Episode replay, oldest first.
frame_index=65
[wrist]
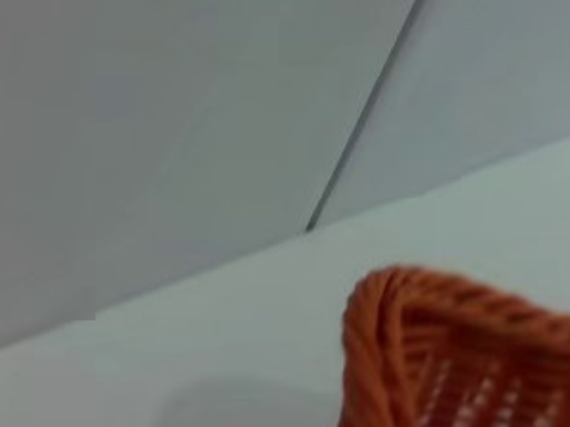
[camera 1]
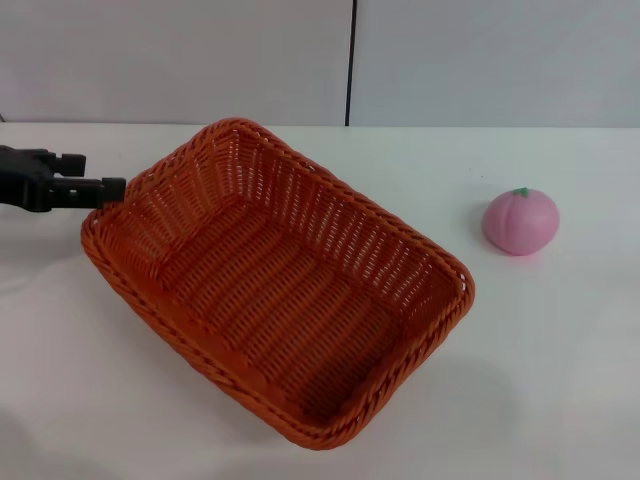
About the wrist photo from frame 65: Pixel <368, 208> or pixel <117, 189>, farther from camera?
Pixel <368, 208>
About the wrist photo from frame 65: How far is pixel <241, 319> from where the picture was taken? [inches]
Approx. 17.9 inches
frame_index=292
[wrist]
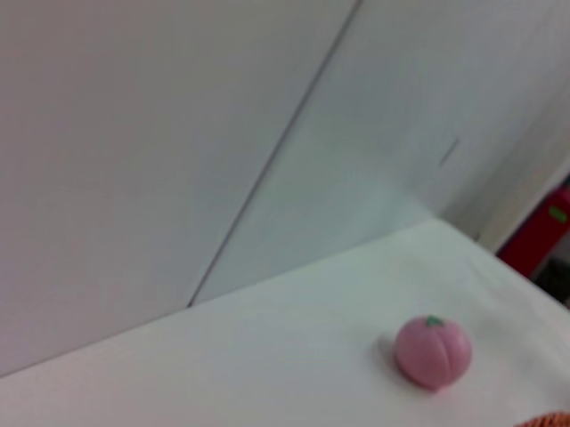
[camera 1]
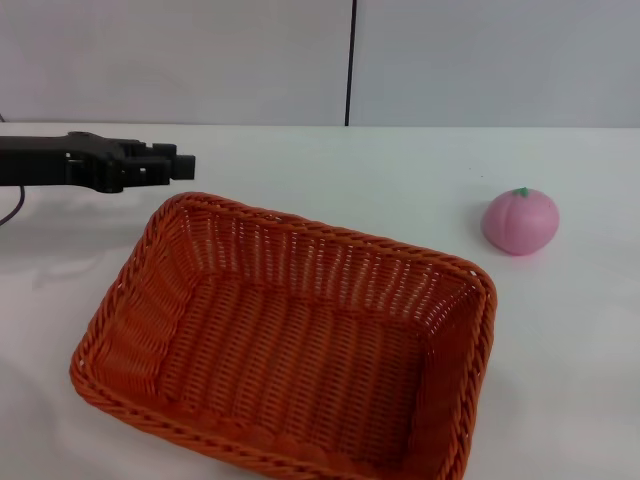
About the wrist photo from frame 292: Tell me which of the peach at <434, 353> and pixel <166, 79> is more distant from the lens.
The peach at <434, 353>
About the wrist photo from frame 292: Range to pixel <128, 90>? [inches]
Approx. 10.9 inches
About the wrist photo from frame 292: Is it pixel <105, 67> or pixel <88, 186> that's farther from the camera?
Pixel <88, 186>
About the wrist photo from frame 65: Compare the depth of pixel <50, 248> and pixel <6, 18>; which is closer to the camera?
Pixel <6, 18>
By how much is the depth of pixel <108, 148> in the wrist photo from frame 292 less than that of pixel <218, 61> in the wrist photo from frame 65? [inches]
2.7 inches
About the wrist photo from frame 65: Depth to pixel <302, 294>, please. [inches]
Approx. 18.8 inches
